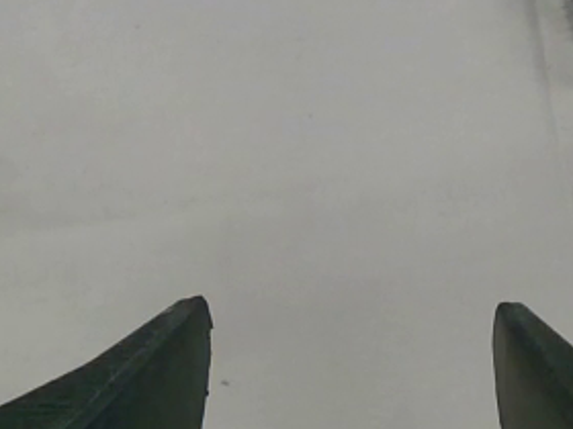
range to the spot at pixel (23, 37)	29 centimetres
the spot at pixel (451, 323) range from camera	33 centimetres
depth of the spot at pixel (414, 231)	32 centimetres
distance between the spot at pixel (414, 231) and the spot at pixel (473, 376)	7 centimetres
the spot at pixel (398, 248) depth estimate	32 centimetres
the spot at pixel (473, 376) z-depth	33 centimetres
the spot at pixel (23, 331) depth from viewpoint	29 centimetres
